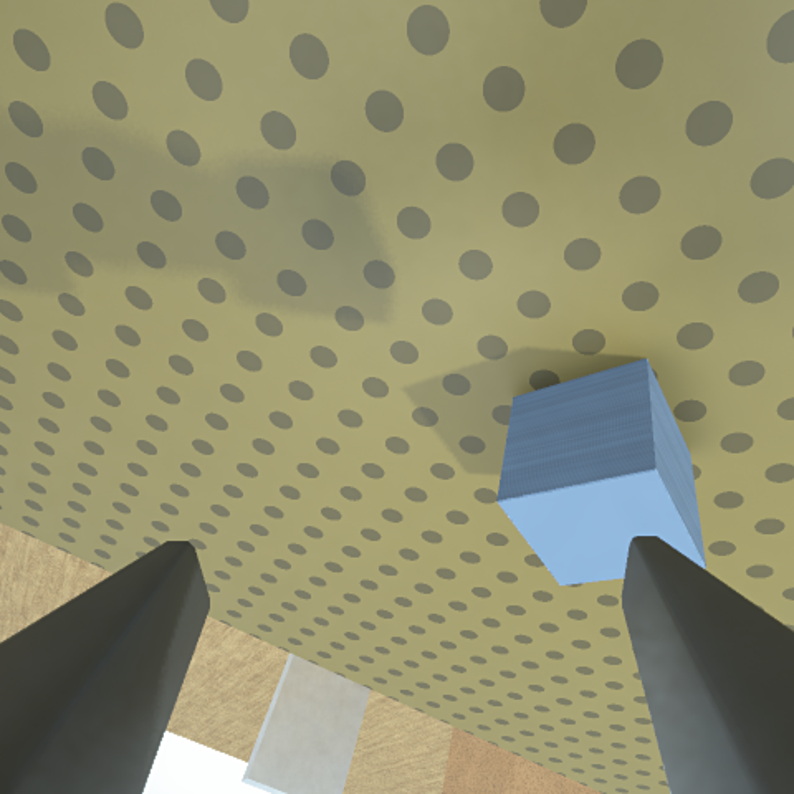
Give me the depth of the spot at x=791, y=111. (in mm) No need to be exact. Reply in plain English. -> Roughly 129 mm.
Is my end effector aligned on the block located at x=599, y=473 inside 30 mm? -> Nope.
Find: distance between gripper tips and the spot at x=353, y=245. (in mm) No need to be exact. Reply in plain English. -> The spot at x=353, y=245 is 99 mm away.
what sideways move puts the gripper in line with the spot at x=791, y=111? (in mm) No need to be exact. Reply in plain English. -> It's 80 mm right.
How far must you still advance to be level with the block located at x=599, y=473? (in mm) No need to be exact. Reply in plain English. -> Around 44 mm to go.
Based on the hand-eye camera, up or down to aim at the spot at x=791, y=111? Reply in plain English. -> Should be up.
